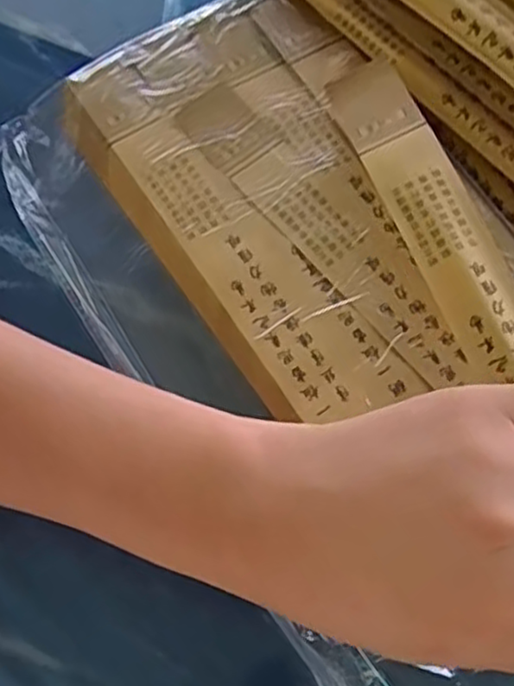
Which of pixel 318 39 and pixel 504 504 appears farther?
pixel 318 39

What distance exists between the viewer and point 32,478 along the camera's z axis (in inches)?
9.02

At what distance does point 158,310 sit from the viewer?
1.167 feet

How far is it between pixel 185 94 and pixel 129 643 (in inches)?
9.50

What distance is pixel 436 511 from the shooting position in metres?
0.18

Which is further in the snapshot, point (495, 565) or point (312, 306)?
point (312, 306)

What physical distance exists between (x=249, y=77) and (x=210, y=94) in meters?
0.02

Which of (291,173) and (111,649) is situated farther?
(291,173)

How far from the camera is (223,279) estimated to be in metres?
0.30

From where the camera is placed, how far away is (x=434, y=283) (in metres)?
0.28

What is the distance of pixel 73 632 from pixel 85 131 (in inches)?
8.69

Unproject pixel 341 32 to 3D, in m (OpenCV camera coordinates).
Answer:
(0.039, -0.134, 0.349)

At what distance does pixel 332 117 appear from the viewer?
0.33m

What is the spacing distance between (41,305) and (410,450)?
232 mm

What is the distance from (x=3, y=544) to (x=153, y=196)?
0.543ft

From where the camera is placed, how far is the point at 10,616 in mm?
287

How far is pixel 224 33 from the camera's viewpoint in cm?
35.0

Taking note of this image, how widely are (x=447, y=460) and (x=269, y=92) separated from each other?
0.21 m

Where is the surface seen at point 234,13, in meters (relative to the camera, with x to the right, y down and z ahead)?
(-0.009, -0.144, 0.357)

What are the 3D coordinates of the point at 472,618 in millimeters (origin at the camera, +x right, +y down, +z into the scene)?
(58, 74, 171)

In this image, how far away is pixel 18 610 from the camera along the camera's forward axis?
0.943 feet

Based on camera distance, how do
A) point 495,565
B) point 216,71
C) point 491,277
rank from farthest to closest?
point 216,71 → point 491,277 → point 495,565

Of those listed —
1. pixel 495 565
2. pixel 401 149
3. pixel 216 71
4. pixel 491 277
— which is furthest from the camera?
pixel 216 71
